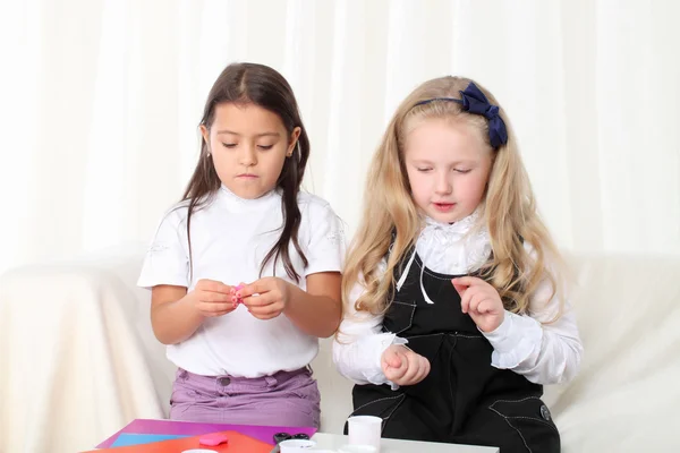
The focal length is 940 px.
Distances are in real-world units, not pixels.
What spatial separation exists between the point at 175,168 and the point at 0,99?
706 mm

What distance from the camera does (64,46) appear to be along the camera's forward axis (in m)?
3.11

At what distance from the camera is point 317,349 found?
6.13 ft

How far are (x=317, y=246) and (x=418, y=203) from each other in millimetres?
225

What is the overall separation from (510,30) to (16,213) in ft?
5.72

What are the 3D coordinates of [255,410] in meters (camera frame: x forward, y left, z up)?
(1.75, 0.16, -0.34)

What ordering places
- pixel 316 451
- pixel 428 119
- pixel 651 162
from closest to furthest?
pixel 316 451, pixel 428 119, pixel 651 162

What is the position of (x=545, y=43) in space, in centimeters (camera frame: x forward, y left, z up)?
(277, -61, 54)

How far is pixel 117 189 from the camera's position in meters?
3.06

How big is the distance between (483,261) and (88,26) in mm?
1888

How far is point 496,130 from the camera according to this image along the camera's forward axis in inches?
67.0

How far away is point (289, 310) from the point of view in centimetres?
168

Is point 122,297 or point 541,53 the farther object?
point 541,53

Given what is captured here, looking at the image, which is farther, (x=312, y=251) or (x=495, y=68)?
(x=495, y=68)

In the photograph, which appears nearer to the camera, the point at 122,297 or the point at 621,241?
the point at 122,297

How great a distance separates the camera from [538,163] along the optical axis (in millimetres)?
2762

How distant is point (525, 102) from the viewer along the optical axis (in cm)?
276

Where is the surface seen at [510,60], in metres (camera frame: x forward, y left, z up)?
(2.78, -0.51, 0.49)

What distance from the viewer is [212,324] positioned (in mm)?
1818

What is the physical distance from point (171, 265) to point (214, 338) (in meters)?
0.16

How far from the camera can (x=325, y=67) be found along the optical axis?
283 centimetres

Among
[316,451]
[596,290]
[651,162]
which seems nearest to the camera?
[316,451]

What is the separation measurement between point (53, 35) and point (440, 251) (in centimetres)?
190
